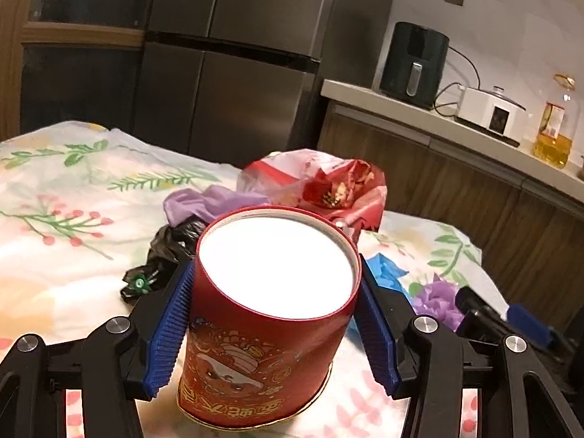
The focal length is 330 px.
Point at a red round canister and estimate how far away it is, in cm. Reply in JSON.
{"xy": [274, 273], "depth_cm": 9.3}
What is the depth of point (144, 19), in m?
1.158
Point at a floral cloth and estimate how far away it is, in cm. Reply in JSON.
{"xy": [23, 237], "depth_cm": 21.2}
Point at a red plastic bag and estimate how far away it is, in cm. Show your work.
Position in the image: (345, 191)
Edge pixels: (260, 159), (384, 209)
Span in the image = sqrt((384 - 260)**2 + (209 - 159)**2) = 134 px
Actual span ~ 12.6 cm
Distance from the camera = focal length * actual span / span in the image = 330 * 12.6 / 134 = 31.0 cm
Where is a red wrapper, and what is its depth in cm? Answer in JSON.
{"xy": [254, 369], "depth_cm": 8.9}
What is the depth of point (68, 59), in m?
0.926
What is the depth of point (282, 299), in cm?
8.5
